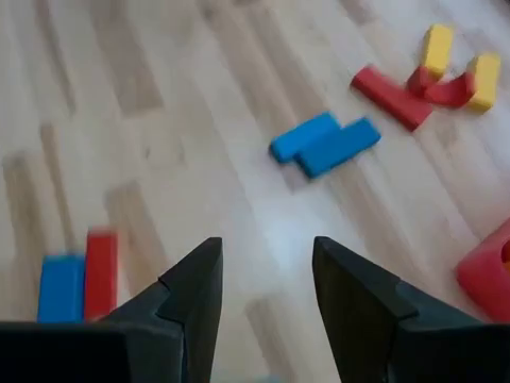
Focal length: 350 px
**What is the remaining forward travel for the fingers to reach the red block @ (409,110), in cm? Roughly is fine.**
29 cm

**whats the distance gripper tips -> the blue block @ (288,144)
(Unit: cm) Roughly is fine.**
26 cm

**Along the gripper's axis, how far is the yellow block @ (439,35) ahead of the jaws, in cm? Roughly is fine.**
36 cm

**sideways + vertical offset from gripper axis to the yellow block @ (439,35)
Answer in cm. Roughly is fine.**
right by 24 cm, then up by 9 cm

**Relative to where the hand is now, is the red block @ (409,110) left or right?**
right

